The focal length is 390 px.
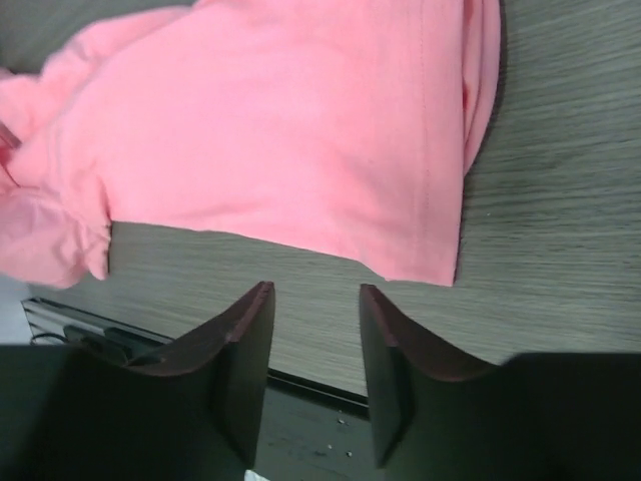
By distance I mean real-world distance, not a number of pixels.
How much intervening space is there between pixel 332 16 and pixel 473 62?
3.08 inches

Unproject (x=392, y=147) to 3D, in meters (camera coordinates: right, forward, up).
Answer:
(0.035, 0.196, 0.046)

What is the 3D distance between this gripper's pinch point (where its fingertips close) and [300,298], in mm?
132

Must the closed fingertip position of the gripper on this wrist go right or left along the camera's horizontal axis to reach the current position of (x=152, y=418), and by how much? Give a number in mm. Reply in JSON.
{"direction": "left", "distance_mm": 19}

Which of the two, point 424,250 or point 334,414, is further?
point 334,414

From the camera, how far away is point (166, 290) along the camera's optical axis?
1.282 ft

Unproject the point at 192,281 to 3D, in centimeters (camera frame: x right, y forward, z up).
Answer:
(-11.8, 35.7, -3.7)

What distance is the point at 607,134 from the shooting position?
0.150 m

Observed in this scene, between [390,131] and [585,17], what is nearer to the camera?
[585,17]

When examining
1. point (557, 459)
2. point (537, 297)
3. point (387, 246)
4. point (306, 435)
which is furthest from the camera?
point (306, 435)

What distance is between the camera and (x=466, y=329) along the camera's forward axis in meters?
0.210

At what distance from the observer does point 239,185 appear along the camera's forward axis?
0.906ft

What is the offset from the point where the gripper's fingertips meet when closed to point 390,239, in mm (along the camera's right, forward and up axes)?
(39, 61, 18)

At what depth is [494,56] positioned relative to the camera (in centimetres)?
16.0

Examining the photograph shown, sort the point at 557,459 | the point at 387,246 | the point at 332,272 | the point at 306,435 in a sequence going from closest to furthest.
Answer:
the point at 557,459
the point at 387,246
the point at 332,272
the point at 306,435

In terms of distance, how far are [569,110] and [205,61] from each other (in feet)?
0.716

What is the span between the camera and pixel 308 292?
0.894 feet

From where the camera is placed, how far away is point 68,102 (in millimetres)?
357

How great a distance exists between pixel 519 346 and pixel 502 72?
130 mm

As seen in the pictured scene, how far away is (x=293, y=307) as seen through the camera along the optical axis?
286 mm

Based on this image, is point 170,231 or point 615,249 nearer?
point 615,249

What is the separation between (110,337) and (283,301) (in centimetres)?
32.8

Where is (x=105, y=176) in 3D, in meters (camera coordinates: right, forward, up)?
(-0.212, 0.381, 0.062)

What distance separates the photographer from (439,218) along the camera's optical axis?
19.4 centimetres

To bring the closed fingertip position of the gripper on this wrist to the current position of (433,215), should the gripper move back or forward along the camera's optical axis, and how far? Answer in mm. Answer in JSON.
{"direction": "forward", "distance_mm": 45}

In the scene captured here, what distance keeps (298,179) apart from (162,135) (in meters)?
0.143

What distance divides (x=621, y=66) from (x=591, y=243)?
68 millimetres
